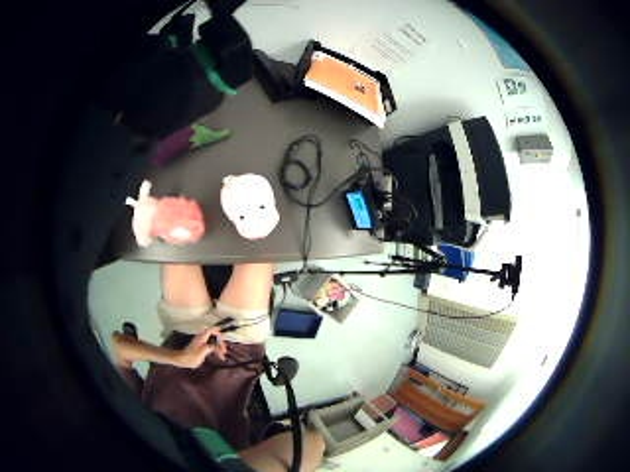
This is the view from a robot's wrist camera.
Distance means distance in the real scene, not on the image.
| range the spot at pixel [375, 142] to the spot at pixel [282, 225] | 51.4 centimetres |
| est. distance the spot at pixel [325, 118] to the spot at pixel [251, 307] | 65.8 centimetres |
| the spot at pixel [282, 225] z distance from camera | 38.6 centimetres |
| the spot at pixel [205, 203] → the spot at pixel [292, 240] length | 24.0 centimetres |
